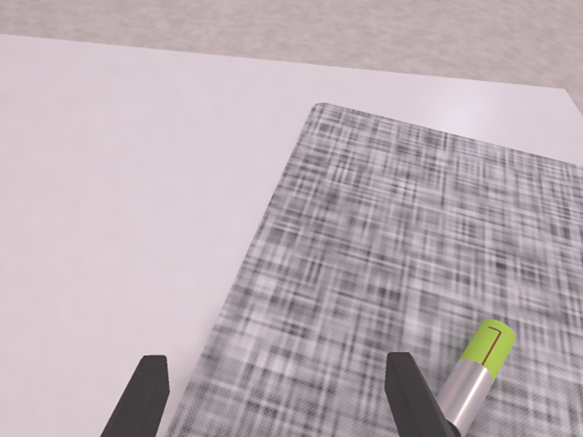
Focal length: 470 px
> What distance is the point at (77,371) from the camera at? I need it in cm. Leave out the unit.
22.6
> What distance is the battery near (474,375) from the camera at? I need it in cm. Leave out the unit.
22.4
> What distance is the point at (34,46) from the camera at? I need it in cm. Leave out the unit.
40.8
